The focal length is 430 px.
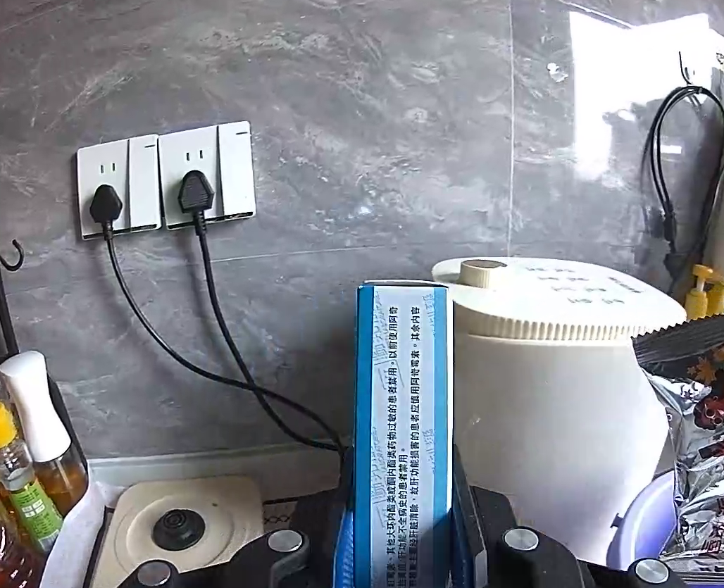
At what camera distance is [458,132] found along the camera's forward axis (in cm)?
40.5

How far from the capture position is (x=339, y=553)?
0.075 metres

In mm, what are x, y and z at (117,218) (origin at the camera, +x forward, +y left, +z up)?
(353, 226, 76)

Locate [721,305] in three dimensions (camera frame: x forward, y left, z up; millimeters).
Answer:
(449, -494, 2)

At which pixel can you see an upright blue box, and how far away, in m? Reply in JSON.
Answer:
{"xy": [403, 477], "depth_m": 0.086}

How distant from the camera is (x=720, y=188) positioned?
1.462 feet

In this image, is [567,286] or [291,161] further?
[291,161]

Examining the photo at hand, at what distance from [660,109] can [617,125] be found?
0.295 ft

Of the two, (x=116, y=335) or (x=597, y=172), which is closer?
(x=116, y=335)

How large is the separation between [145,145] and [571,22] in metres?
0.467

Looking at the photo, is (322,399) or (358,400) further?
(322,399)

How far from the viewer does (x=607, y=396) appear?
22.6cm

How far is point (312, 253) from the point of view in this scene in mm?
411

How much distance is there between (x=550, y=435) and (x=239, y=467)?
34.1 centimetres

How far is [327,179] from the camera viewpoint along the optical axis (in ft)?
1.300

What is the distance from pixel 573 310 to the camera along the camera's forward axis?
24.7cm

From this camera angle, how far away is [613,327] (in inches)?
8.68

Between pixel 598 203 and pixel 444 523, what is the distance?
47.8 centimetres
